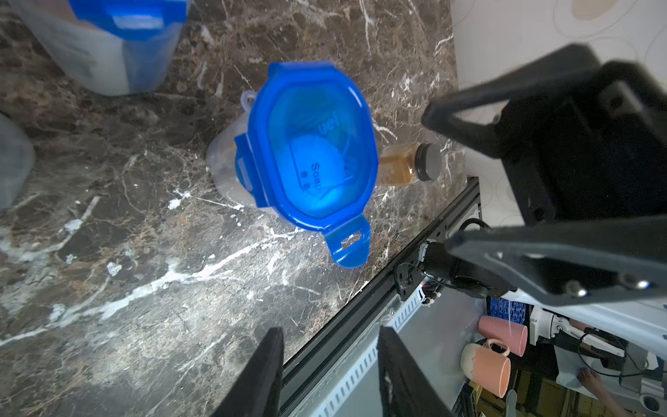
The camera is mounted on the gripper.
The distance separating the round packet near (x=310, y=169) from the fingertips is 3.0 in.
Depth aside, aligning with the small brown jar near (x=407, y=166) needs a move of 3.8 in right and 0.1 in up.
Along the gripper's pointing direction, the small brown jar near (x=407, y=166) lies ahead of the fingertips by 8.6 in.
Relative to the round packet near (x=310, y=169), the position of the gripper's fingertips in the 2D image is lower.
